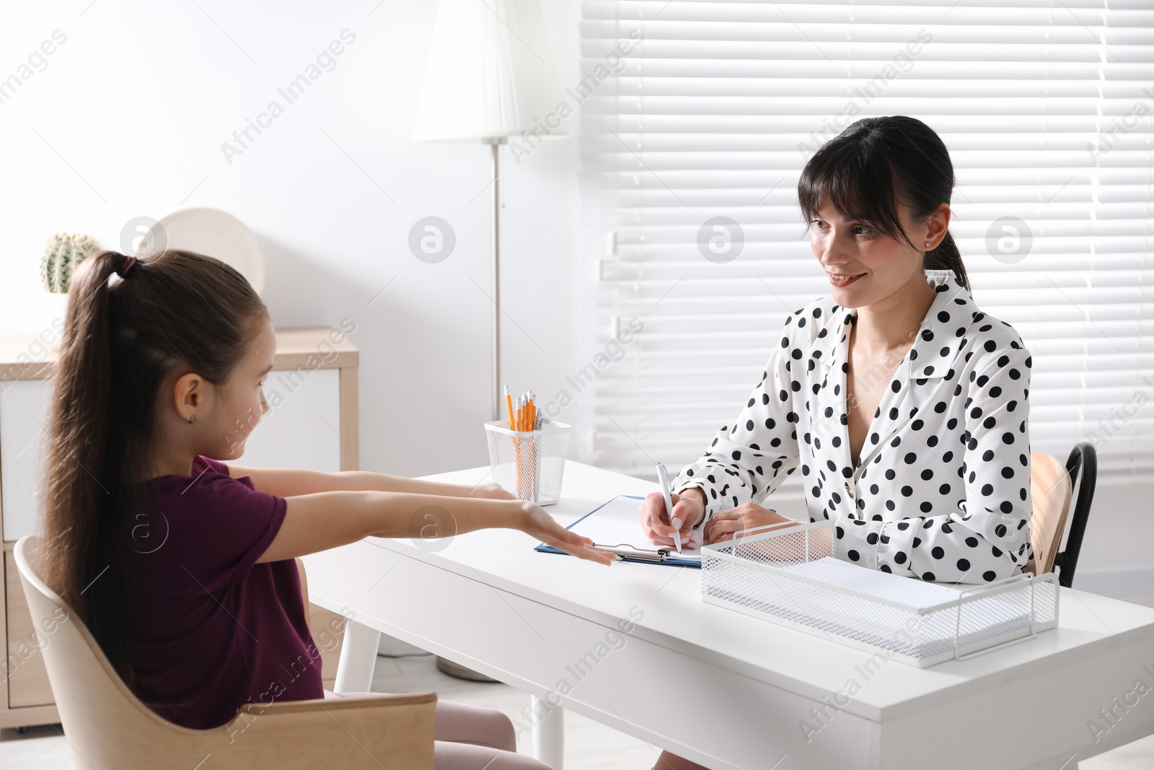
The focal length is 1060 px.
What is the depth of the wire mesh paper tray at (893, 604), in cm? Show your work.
Endpoints: (703, 546), (1055, 627)
Physical size ≈ 39.5 cm
Size in the image = √((1055 − 703)² + (627 − 546)²) = 361 px
Depth = focal length × physical size / size in the image = 1060 × 39.5 / 361 = 116.0 cm
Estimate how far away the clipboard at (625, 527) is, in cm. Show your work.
Endpoints: (588, 513), (700, 567)
Physical size ≈ 17.8 cm
Size in the image = √((700 − 588)² + (567 − 513)²) = 124 px
Depth = focal length × physical size / size in the image = 1060 × 17.8 / 124 = 152.2 cm
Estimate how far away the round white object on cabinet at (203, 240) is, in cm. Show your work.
Endpoints: (141, 241), (264, 286)
Physical size ≈ 32.3 cm
Size in the image = √((264 − 141)² + (286 − 241)²) = 131 px
Depth = focal length × physical size / size in the image = 1060 × 32.3 / 131 = 261.4 cm
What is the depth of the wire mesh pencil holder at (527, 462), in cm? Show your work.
Endpoints: (543, 419), (542, 505)
Physical size ≈ 13.7 cm
Size in the image = √((543 − 542)² + (505 − 419)²) = 86 px
Depth = focal length × physical size / size in the image = 1060 × 13.7 / 86 = 168.9 cm
